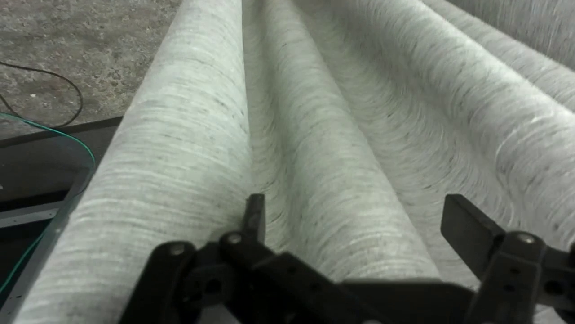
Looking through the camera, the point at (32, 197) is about 5.3 feet away.
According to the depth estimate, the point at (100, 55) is 4.1 feet from the camera.
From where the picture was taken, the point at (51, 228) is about 4.2 feet away.
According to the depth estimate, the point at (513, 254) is 0.3 feet from the camera.
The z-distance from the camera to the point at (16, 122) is 4.5 feet.
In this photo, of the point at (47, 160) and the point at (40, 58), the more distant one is the point at (47, 160).
